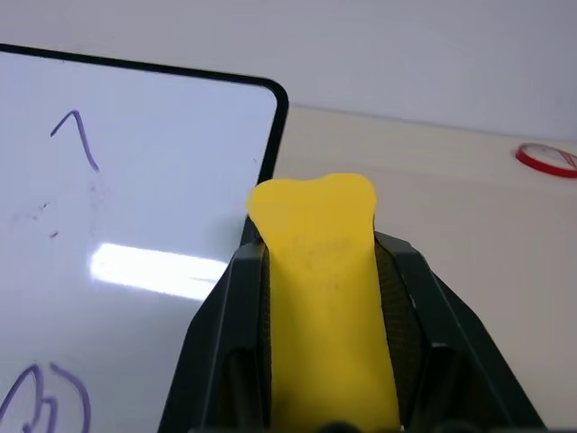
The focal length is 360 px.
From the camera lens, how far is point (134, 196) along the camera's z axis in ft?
0.50

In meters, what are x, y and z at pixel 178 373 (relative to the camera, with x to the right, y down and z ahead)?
(-0.018, 0.027, 0.060)

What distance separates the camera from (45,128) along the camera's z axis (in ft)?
0.54

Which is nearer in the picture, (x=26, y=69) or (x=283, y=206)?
(x=283, y=206)

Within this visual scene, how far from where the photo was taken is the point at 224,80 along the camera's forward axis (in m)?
0.17

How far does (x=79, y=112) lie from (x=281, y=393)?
6.30 inches

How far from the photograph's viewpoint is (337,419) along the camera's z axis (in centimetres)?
7.4

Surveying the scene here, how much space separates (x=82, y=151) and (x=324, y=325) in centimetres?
14.0

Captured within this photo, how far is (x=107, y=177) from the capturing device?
0.16 m

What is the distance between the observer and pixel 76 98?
0.17 meters

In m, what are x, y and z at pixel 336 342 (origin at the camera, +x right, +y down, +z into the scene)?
(0.012, 0.029, 0.082)

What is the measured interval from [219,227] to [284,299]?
68 mm

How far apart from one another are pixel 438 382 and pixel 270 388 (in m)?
0.03

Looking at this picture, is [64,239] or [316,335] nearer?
[316,335]

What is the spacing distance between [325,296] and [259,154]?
89 millimetres

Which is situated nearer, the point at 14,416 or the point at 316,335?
the point at 316,335

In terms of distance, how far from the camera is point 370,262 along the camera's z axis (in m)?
0.09

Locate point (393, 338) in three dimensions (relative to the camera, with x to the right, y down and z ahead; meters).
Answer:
(0.023, 0.026, 0.076)

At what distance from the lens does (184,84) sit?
0.17m

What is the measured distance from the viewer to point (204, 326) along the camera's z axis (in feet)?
0.21

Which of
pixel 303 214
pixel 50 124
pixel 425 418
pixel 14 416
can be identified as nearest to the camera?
pixel 425 418

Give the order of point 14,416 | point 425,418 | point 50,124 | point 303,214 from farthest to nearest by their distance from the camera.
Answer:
point 50,124
point 14,416
point 303,214
point 425,418

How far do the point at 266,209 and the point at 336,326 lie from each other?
0.04 m
